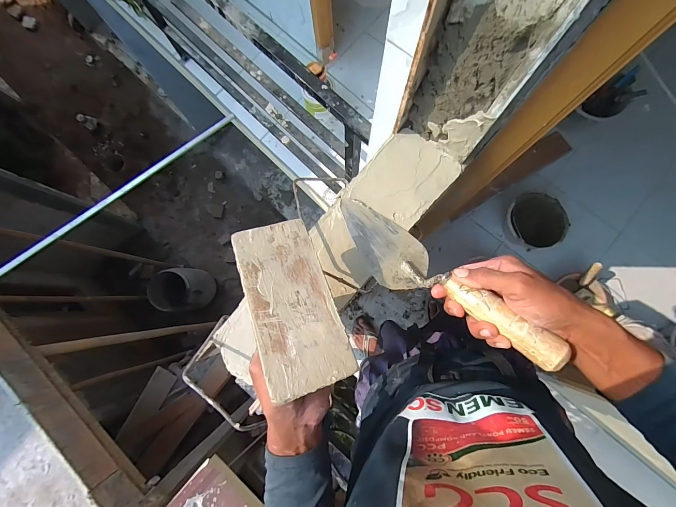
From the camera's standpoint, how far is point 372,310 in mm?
1426

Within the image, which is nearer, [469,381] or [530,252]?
[469,381]

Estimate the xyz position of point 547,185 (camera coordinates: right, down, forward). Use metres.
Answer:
(0.936, -0.302, 1.342)

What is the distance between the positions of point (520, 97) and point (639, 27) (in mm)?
112

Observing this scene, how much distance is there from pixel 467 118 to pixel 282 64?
65.9 centimetres

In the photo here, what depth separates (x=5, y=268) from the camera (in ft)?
4.747

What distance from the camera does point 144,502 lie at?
133.0 centimetres

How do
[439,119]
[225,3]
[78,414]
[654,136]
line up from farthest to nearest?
[654,136] → [78,414] → [225,3] → [439,119]

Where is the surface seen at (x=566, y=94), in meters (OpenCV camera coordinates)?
(0.258, -0.179, 0.338)

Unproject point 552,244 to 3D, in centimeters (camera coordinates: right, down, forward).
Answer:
(98.6, -4.2, 138.0)

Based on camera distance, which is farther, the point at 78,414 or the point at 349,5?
the point at 349,5

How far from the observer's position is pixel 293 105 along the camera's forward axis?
106.3 cm

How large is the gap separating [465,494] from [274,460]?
0.598 feet

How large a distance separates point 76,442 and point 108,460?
15.9 cm

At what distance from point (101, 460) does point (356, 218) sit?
171.5cm

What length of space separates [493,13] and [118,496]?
1.937 m

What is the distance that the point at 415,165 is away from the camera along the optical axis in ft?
1.481

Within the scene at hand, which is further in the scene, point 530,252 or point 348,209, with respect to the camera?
point 530,252

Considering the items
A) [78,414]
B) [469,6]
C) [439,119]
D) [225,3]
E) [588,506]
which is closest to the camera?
[588,506]

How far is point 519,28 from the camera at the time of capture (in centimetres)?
25.5

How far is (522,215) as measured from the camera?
133.3 cm

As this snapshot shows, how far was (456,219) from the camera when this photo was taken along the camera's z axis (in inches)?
58.95

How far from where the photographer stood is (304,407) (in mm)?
299
